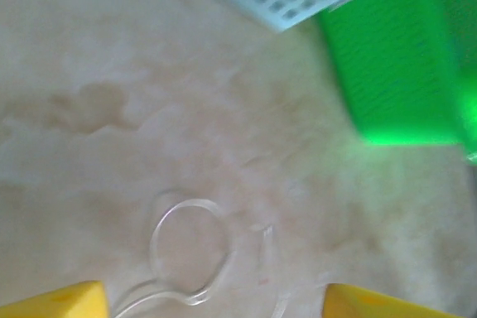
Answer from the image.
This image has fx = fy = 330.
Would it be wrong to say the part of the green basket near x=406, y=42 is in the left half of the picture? yes
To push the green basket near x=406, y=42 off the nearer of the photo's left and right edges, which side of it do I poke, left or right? left
